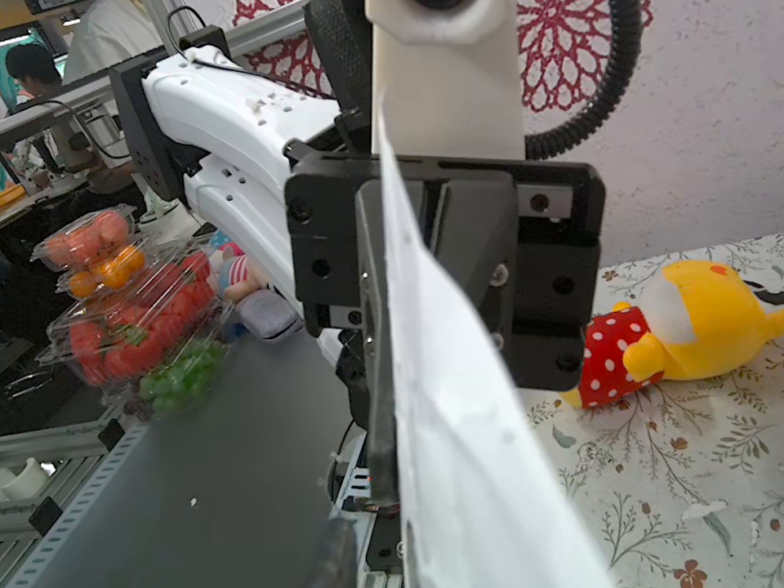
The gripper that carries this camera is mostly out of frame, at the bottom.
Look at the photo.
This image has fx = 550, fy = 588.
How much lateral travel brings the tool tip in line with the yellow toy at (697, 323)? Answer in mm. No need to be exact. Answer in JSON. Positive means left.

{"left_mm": -216}

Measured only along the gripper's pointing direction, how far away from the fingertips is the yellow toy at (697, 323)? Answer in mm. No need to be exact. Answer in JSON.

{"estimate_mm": 292}

